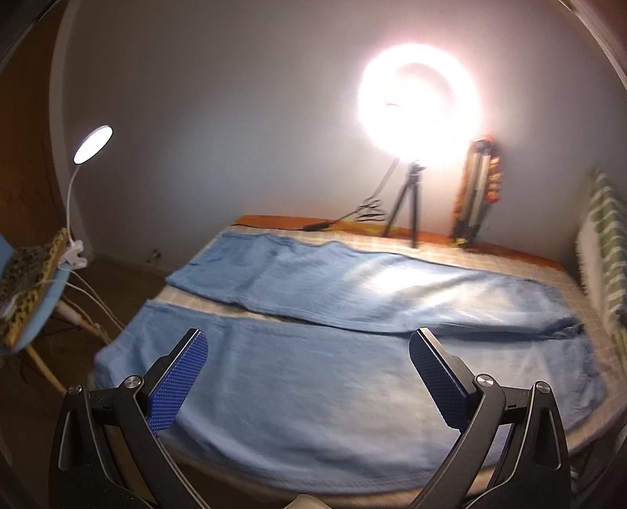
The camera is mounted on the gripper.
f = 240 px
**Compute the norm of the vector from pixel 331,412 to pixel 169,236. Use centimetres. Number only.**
80.9

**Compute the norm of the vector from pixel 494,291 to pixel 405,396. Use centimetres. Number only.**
31.3

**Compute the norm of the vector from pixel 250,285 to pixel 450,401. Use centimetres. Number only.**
36.3

